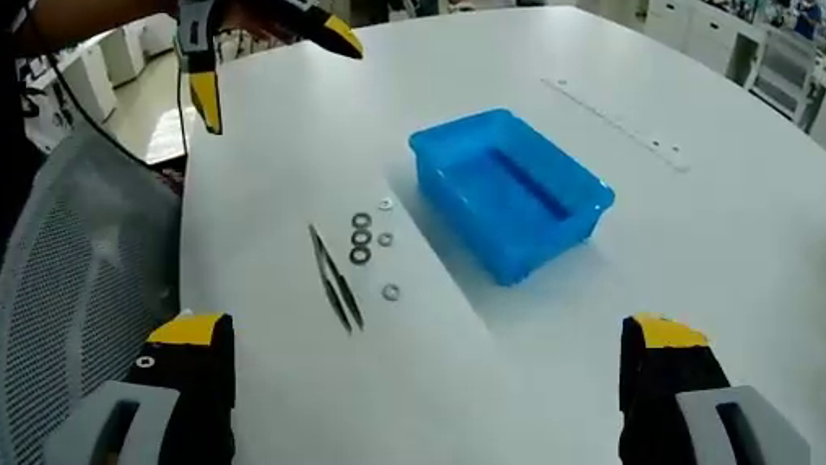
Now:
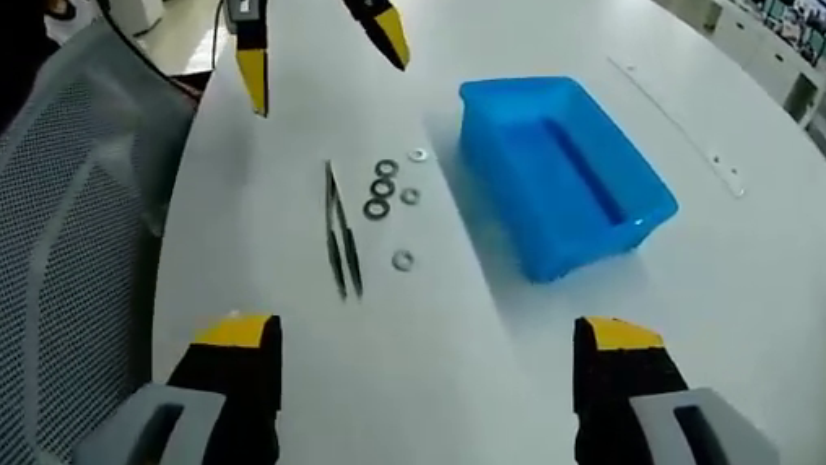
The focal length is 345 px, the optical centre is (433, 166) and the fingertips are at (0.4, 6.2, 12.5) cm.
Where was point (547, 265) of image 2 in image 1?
[507, 270]
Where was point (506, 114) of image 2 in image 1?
[453, 153]
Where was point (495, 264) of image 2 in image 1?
[468, 280]
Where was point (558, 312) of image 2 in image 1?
[527, 310]
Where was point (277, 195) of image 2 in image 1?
[273, 259]
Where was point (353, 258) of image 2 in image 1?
[350, 299]
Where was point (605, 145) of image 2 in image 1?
[542, 158]
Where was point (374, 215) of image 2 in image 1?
[359, 260]
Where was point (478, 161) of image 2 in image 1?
[436, 199]
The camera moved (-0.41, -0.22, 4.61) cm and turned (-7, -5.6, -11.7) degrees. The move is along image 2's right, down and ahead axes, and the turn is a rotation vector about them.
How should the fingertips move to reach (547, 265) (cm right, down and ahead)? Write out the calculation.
In image 1: (507, 270)
Lens distortion: too large to triangulate
Estimated depth ~ 19.3 cm
Right of the camera ~ 6.8 cm
Down from the camera ~ 6.0 cm
From the fingertips = (right, down, depth) - fingertips = (6.8, 6.0, 19.3) - (0.4, 6.2, 12.5) = (6.4, -0.2, 6.8) cm
Between the fingers? no
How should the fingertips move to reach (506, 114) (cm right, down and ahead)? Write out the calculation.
In image 1: (453, 153)
Lens distortion: too large to triangulate
Estimated depth ~ 31.1 cm
Right of the camera ~ 6.7 cm
Down from the camera ~ -4.8 cm
From the fingertips = (right, down, depth) - fingertips = (6.7, -4.8, 31.1) - (0.4, 6.2, 12.5) = (6.3, -11.0, 18.6) cm
Between the fingers? no
